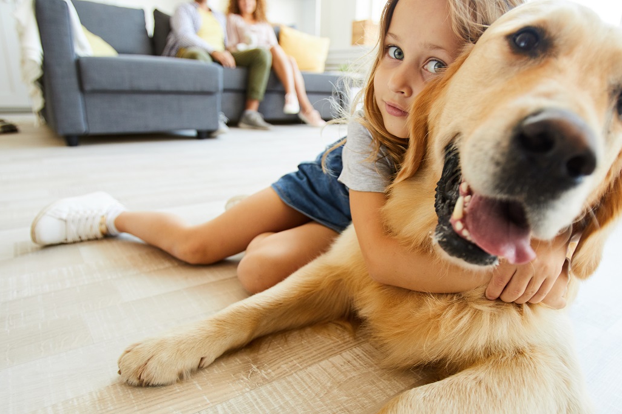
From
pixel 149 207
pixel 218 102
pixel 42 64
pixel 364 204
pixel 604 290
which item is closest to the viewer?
pixel 364 204

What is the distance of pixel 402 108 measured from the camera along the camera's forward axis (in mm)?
1206

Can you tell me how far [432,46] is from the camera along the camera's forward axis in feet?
3.77

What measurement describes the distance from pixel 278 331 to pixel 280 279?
0.25m

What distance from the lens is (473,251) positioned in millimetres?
808

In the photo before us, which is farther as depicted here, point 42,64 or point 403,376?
point 42,64

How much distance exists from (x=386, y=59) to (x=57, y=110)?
12.6 feet

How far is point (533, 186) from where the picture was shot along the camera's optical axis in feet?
2.24

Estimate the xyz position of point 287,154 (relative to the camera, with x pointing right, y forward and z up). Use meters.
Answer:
(-0.20, 4.10, 0.49)

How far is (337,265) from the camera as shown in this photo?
1337 millimetres

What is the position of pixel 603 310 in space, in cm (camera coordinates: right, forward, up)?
(106, 138, -37)

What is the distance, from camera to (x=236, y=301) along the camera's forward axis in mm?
1428

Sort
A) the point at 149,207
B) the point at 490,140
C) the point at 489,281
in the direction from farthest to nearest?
the point at 149,207 > the point at 489,281 > the point at 490,140

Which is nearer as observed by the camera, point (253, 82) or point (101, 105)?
point (101, 105)

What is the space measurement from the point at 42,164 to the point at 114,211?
1.85 metres

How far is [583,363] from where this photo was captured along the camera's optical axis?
1101 millimetres

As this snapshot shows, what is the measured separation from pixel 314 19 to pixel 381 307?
908cm

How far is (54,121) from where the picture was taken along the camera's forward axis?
421cm

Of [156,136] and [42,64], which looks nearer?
[42,64]

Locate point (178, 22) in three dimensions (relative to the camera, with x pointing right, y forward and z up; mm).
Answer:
(-1654, 5762, 2334)

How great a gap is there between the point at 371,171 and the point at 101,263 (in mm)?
1127

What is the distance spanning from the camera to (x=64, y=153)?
3.93 meters

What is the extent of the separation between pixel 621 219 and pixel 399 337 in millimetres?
631
